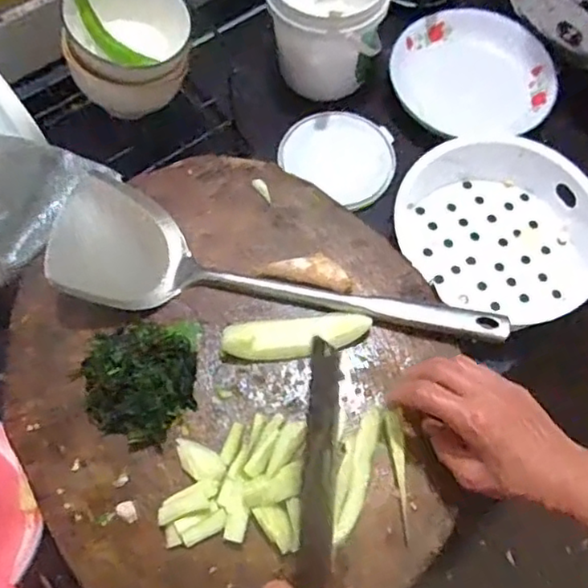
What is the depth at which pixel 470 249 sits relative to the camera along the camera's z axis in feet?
2.149

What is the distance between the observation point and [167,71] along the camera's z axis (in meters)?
0.620

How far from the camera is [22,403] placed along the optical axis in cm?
51.3

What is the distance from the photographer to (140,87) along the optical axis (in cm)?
61.9

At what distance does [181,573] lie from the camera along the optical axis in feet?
1.486

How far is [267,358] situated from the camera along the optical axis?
1.710 ft

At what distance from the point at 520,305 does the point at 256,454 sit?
319 mm

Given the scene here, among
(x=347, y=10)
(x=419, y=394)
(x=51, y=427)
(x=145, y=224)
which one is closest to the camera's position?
(x=419, y=394)

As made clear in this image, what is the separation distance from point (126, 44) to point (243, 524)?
0.446 metres

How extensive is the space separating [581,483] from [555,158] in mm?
355

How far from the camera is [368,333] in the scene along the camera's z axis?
1.753 ft

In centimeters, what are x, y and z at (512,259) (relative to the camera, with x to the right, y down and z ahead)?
(23.1, -3.6, 65.0)

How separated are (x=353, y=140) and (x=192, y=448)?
0.394 m

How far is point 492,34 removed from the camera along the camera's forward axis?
743 millimetres

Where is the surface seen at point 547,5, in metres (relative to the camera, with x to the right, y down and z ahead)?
(0.279, -0.315, 0.697)

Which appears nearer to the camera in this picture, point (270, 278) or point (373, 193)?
point (270, 278)

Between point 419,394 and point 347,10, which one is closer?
point 419,394

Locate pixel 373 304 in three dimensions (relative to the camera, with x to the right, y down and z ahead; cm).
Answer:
(7.1, 1.0, 54.3)

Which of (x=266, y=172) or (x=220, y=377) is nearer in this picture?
(x=220, y=377)

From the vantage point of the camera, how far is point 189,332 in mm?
535

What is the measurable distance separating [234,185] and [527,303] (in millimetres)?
316

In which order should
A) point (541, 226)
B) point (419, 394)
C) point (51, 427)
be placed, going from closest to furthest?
point (419, 394) < point (51, 427) < point (541, 226)

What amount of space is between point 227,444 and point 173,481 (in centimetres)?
5.1
